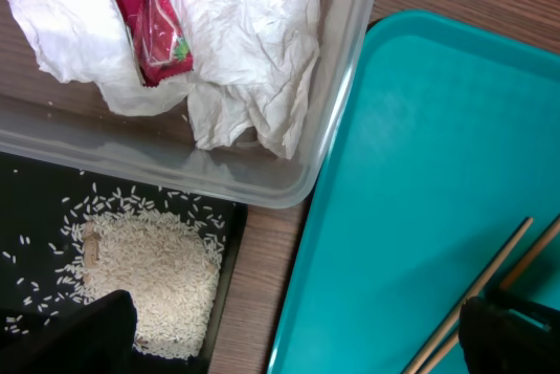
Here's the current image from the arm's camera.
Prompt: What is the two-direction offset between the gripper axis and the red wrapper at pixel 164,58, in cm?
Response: left by 8.7; up by 5.2

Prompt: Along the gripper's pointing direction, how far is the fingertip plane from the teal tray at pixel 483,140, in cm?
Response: 20.7

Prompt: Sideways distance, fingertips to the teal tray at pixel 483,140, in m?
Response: right by 0.157

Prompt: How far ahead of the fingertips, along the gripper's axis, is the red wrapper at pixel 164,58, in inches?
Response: 6.4

